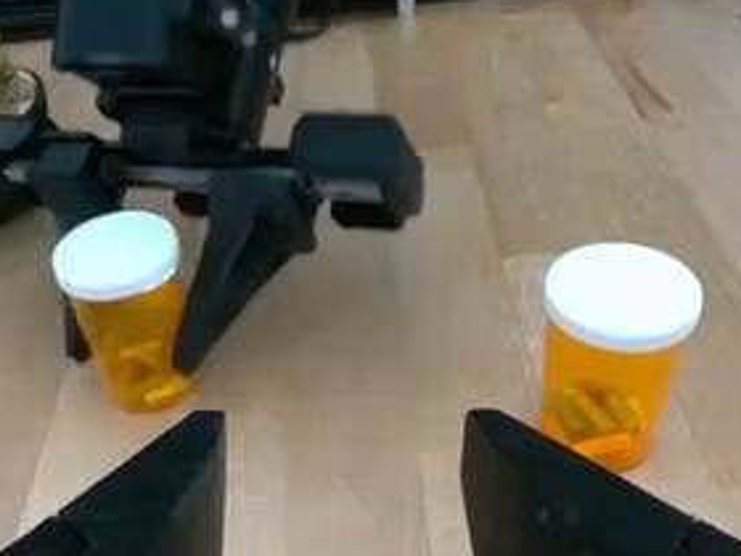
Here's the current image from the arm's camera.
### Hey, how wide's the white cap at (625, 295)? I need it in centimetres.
4.4 centimetres.

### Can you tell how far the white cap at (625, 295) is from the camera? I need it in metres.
0.256 metres.

